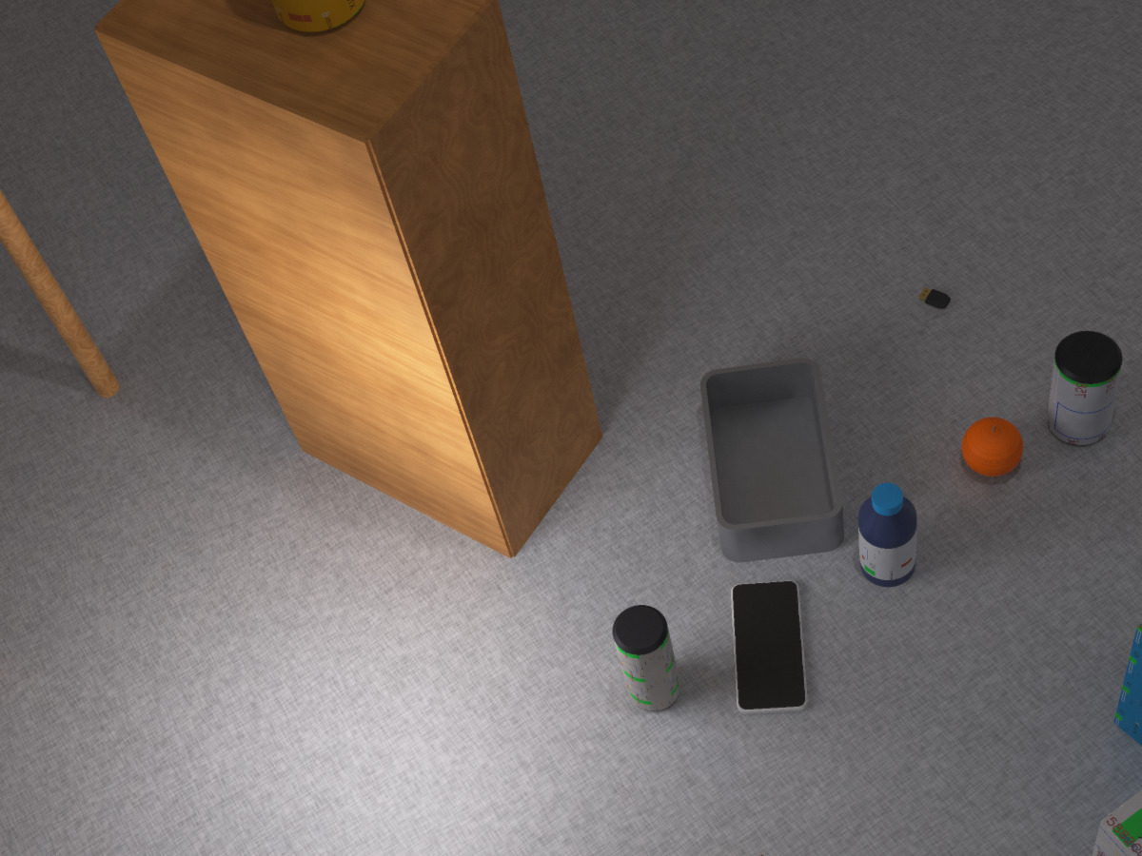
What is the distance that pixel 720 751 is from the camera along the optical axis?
5.803 ft

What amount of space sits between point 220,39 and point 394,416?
0.457 metres

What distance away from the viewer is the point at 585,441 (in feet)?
6.439

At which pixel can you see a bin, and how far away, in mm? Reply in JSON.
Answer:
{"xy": [772, 460], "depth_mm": 1943}

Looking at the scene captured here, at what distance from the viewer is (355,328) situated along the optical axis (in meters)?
1.685

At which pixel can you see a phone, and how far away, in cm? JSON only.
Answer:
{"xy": [768, 648], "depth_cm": 181.4}

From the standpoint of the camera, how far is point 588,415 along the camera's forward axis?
76.41 inches

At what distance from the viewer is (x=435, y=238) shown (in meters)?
1.530

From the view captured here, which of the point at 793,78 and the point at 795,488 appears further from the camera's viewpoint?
the point at 793,78

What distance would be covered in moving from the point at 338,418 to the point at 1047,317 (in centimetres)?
78.8

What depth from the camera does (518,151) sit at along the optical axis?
1590 mm

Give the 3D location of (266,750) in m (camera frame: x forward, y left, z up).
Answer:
(1.842, 0.311, -0.330)

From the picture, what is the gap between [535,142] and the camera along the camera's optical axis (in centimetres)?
225.9

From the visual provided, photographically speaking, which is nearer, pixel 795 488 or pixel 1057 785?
pixel 1057 785

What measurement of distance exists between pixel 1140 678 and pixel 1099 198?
68.0cm

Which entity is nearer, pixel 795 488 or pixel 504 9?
pixel 795 488

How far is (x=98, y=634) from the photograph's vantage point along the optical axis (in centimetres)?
194.9

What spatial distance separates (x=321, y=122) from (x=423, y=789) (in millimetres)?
713

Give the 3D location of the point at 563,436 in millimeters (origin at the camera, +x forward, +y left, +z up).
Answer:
(1909, 8, -9)
